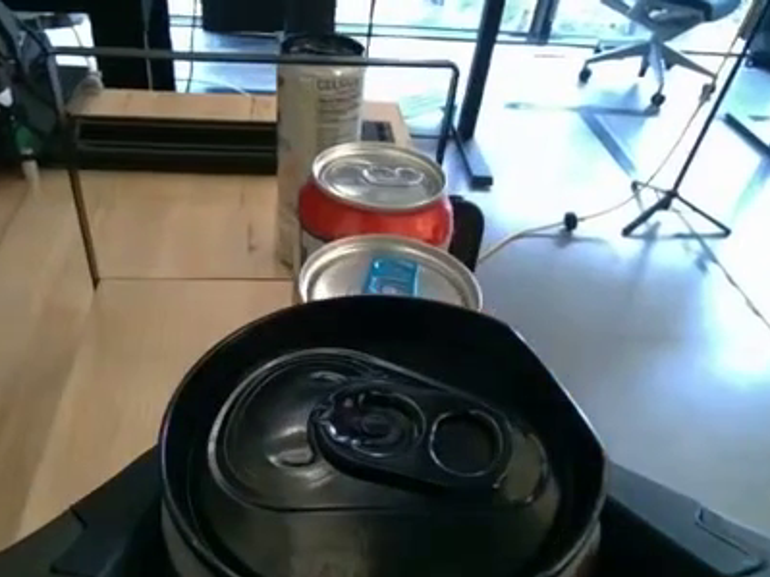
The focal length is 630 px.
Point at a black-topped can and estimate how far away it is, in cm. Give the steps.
Pixel: (386, 469)
Edges: (166, 495), (601, 495)
Size in pixels = 601 - 166 = 435 px
True size ~ 5.2 cm
Depth = focal length * true size / size in pixels = 630 * 5.2 / 435 = 7.5 cm
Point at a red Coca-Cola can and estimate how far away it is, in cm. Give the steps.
Pixel: (373, 190)
Edges: (300, 203), (444, 190)
Size in pixels = sqrt((444 - 300)**2 + (203 - 190)**2) = 145 px
True size ~ 5.7 cm
Depth = focal length * true size / size in pixels = 630 * 5.7 / 145 = 24.8 cm
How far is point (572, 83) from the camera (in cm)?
320.6
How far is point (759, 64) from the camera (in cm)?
327.4
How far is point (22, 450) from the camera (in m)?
0.348
